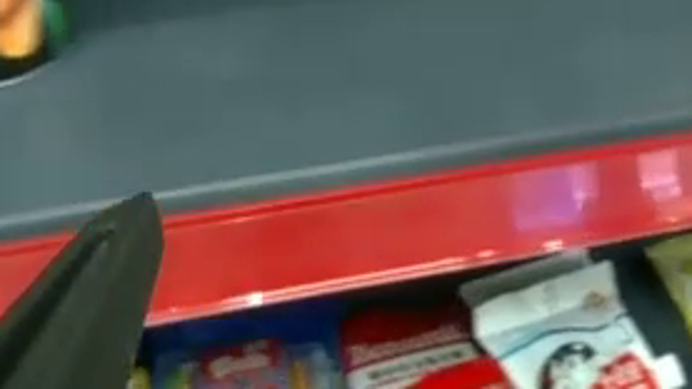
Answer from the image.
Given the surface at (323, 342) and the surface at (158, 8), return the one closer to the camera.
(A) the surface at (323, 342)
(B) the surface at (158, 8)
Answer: B
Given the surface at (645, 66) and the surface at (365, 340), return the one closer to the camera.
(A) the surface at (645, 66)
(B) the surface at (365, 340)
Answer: A
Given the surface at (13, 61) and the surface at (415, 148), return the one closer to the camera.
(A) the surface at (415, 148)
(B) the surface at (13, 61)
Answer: A
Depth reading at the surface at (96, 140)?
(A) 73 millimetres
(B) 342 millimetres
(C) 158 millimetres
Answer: B
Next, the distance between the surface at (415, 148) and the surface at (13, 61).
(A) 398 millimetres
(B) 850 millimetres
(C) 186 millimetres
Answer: C
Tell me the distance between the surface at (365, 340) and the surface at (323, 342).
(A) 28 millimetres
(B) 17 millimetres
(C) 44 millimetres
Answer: C
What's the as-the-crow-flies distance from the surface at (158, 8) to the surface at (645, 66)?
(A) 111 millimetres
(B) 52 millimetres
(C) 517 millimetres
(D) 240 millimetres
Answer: D
